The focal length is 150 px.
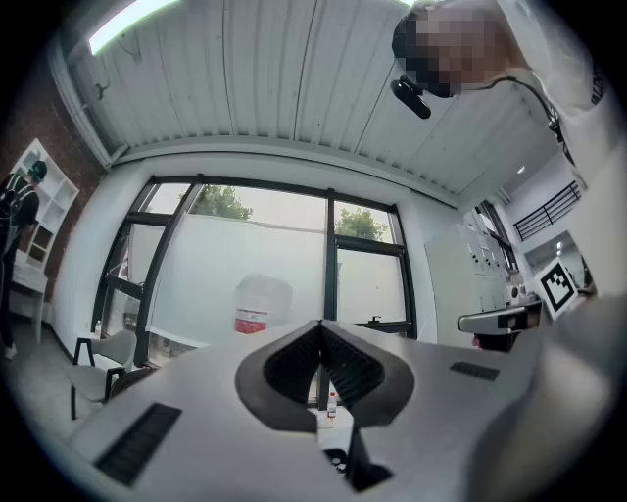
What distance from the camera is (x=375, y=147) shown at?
1.490m

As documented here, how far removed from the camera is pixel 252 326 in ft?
1.784

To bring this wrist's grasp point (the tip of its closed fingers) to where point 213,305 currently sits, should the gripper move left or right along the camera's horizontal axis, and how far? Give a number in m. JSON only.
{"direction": "left", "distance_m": 0.912}

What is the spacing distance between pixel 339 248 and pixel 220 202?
1.459 m

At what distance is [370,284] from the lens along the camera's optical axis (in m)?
1.396

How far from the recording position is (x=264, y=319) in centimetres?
57.0

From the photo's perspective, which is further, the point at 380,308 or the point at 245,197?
the point at 245,197

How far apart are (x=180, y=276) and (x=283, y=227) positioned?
1139mm

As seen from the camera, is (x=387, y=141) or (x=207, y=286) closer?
(x=207, y=286)

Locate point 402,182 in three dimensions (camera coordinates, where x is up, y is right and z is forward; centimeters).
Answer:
(85.1, 109.8, 168.0)

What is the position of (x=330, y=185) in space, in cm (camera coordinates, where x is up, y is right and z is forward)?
(76.5, 15.9, 172.3)

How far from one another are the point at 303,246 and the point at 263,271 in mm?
453

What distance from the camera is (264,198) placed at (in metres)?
1.647

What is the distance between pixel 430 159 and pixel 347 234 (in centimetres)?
153.6

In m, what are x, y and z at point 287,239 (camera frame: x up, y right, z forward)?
(0.085, -0.302, 1.462)

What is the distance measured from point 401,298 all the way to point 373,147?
175.1 centimetres

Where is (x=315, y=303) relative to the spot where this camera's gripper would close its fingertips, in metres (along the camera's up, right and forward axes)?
(-0.436, -0.023, 1.148)

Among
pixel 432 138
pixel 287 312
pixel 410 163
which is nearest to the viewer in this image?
pixel 287 312

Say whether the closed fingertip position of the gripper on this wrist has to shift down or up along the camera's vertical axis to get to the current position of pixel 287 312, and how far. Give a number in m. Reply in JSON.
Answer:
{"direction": "down", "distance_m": 0.252}

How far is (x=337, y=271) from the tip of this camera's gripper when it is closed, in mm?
1274

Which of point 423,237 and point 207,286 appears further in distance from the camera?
point 423,237

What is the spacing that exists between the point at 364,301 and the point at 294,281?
0.686 m

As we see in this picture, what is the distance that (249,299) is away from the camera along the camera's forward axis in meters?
0.583

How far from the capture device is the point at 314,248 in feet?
4.847

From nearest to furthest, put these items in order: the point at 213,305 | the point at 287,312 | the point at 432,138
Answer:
the point at 287,312 → the point at 213,305 → the point at 432,138

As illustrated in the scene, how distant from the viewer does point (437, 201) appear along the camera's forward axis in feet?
6.150

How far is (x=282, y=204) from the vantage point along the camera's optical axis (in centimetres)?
165.8
